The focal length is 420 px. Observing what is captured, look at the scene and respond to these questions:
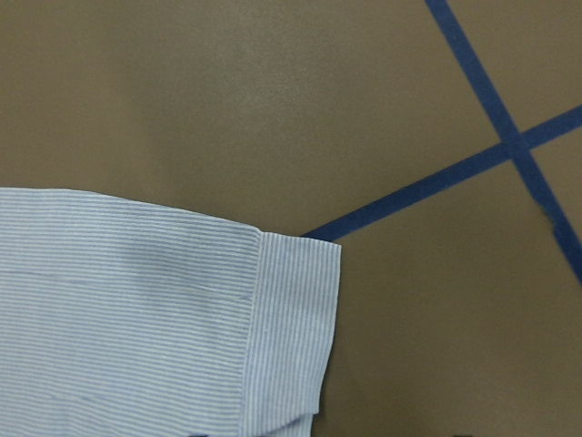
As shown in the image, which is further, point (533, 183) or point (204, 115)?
point (204, 115)

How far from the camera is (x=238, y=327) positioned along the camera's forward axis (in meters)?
0.22

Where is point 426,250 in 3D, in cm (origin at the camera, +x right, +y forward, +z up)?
(7.0, 21.9, -1.8)

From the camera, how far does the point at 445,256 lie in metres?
0.22

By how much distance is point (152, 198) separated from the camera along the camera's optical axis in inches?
9.60

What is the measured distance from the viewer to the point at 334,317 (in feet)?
0.71

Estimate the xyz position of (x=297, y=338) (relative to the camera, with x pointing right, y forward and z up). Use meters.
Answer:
(0.003, 0.217, -0.062)

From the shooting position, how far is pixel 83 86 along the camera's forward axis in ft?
0.84

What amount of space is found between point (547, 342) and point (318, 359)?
11.3cm

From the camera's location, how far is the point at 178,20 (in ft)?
0.83

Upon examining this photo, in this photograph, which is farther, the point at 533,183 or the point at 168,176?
the point at 168,176

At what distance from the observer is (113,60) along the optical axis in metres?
0.26

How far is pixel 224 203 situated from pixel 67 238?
0.10 metres

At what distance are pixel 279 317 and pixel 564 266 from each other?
0.14 metres

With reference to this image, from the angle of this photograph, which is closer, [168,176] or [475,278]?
[475,278]

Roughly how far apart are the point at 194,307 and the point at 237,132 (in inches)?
3.95

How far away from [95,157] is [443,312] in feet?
0.71

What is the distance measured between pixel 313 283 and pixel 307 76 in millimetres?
115

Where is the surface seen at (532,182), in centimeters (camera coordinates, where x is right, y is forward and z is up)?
(12.3, 21.5, 1.8)

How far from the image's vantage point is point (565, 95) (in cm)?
21.7

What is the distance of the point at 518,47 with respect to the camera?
0.22 meters
